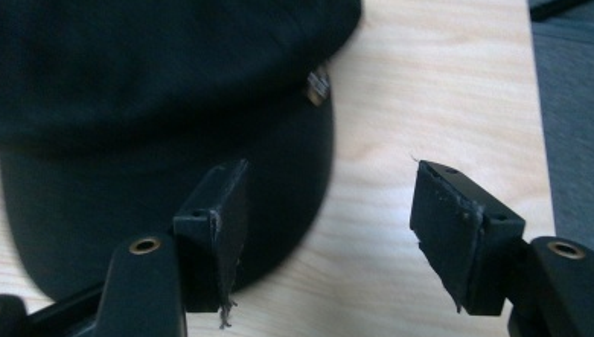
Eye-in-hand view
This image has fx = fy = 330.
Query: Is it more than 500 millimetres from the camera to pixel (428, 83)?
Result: No.
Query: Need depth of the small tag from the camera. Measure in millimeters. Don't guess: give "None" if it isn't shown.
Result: 189 millimetres.
